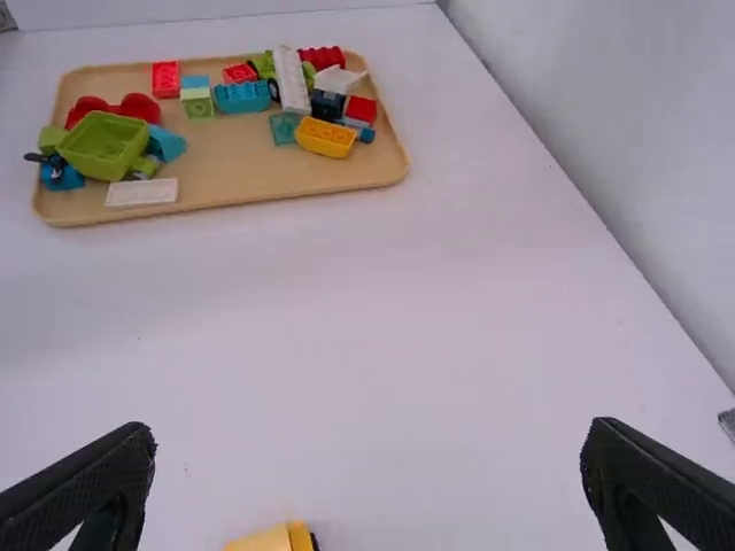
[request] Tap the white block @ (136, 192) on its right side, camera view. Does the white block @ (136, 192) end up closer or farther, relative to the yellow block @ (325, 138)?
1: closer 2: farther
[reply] 2
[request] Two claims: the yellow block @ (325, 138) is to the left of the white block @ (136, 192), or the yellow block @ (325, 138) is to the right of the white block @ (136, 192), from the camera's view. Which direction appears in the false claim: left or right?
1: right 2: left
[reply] 2
